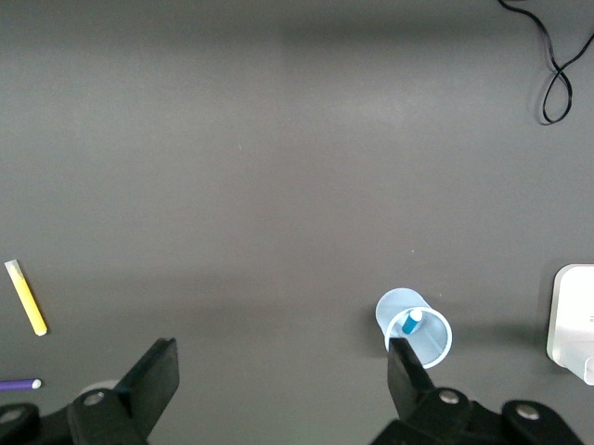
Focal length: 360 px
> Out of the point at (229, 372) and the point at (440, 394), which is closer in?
point at (440, 394)
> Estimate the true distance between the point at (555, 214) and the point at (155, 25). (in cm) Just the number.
66.0
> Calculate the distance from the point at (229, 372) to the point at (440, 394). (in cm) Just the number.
55.8
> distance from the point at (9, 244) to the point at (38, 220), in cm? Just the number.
6.6
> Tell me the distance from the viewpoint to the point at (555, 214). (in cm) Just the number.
54.6
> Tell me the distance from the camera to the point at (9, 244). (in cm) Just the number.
57.4
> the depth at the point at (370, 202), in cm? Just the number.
54.9
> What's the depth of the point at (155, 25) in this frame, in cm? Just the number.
51.3
